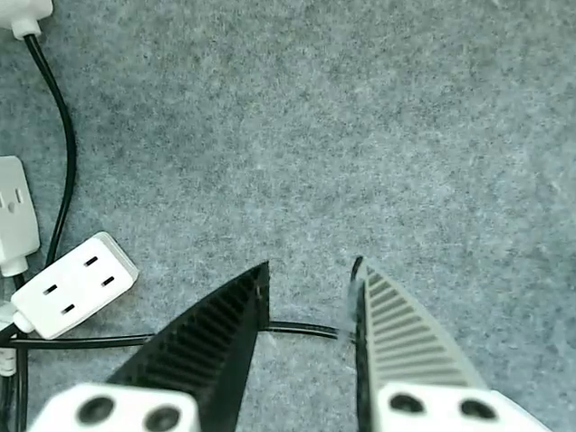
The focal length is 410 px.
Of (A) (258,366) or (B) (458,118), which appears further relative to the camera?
(A) (258,366)

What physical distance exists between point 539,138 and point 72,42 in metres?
0.218

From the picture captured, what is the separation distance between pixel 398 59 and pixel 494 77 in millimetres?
43

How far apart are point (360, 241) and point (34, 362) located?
183 millimetres

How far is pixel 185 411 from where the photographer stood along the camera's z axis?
0.073 meters

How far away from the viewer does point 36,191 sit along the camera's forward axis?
0.204 meters

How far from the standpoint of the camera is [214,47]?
0.615 feet

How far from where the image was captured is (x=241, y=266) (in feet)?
0.663

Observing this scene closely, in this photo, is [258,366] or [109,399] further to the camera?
[258,366]

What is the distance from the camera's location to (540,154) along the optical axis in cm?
18.3

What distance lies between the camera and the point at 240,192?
0.196 meters

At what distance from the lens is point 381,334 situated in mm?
90

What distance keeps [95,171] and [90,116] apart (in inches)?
1.03

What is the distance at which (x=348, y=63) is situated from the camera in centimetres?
18.4

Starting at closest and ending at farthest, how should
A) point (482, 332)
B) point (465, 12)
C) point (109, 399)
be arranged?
point (109, 399) → point (465, 12) → point (482, 332)

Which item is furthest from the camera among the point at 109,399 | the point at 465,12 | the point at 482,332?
the point at 482,332

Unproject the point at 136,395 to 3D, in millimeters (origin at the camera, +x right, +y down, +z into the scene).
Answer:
(-28, 33, 76)

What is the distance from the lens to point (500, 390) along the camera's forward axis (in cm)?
20.2

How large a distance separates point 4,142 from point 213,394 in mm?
187

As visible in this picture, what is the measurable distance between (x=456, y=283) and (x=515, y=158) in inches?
2.50

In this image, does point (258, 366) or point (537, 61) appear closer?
point (537, 61)

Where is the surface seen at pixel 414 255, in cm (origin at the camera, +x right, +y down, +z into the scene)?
(6.0, 1.9, 19.5)

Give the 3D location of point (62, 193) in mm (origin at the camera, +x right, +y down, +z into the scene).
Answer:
(-111, -11, 203)
